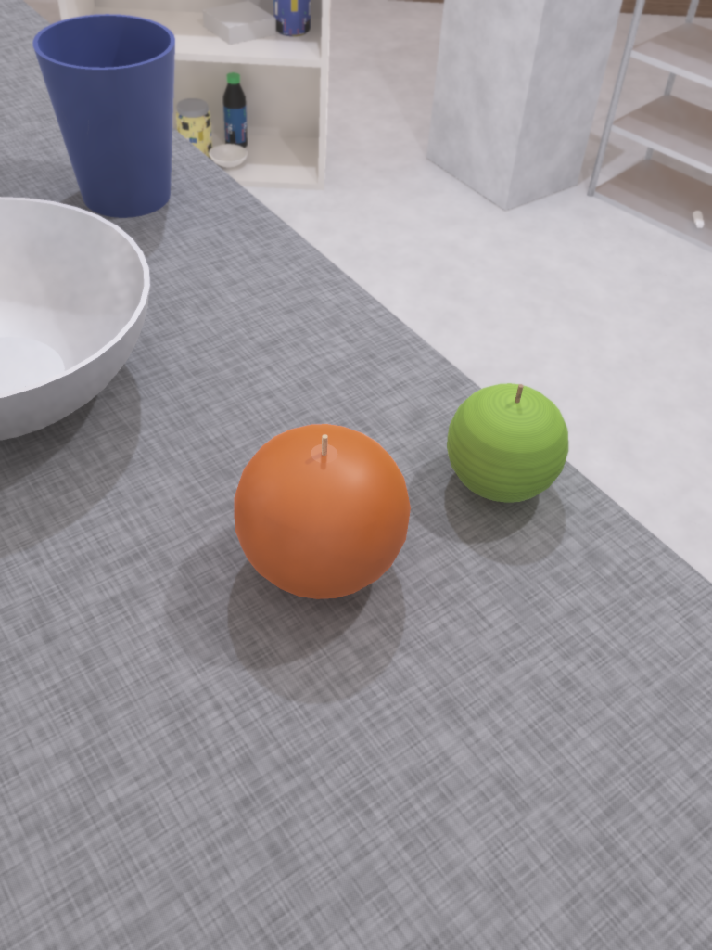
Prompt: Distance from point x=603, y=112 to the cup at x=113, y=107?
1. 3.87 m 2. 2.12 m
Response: 2

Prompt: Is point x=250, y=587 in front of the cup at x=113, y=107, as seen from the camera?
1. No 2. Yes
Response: 2

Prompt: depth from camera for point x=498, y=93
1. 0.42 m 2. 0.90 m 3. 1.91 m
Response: 3

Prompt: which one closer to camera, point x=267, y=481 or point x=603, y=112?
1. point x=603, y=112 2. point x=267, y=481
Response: 2

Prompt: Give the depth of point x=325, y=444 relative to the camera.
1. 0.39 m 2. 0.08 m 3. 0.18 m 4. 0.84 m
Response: 1

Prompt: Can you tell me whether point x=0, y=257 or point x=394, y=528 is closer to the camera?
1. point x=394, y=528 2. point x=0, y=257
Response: 1

